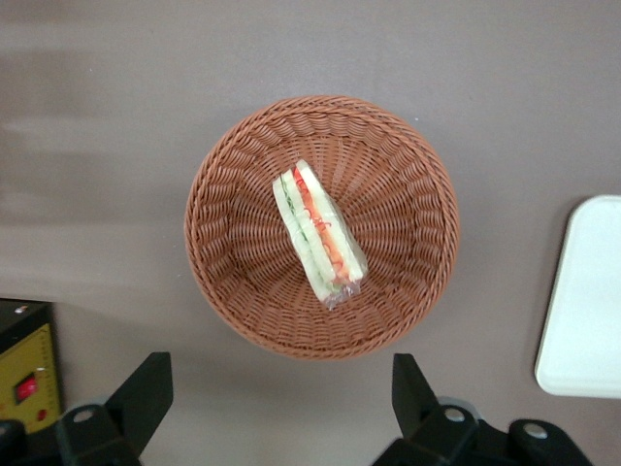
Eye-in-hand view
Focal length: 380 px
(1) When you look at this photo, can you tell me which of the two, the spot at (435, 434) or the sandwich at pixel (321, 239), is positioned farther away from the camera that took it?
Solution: sandwich at pixel (321, 239)
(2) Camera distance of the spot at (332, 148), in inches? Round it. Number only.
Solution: 16
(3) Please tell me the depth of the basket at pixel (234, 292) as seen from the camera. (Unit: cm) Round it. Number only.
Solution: 45
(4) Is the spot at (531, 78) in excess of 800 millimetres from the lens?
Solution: no
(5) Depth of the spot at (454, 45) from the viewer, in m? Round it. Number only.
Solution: 0.40
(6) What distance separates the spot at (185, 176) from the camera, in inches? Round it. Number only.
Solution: 18
